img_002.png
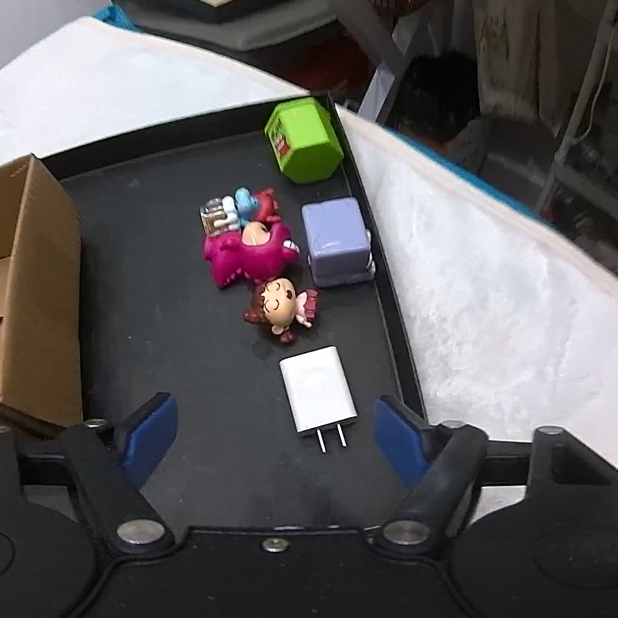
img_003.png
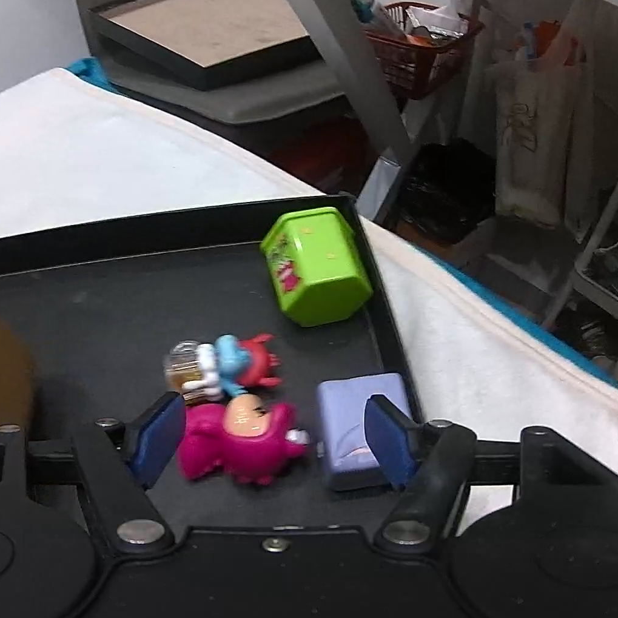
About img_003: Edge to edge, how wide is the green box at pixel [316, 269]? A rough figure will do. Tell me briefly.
Close to 5 centimeters.
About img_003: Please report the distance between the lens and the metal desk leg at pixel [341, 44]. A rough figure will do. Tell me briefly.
Approximately 38 centimeters.
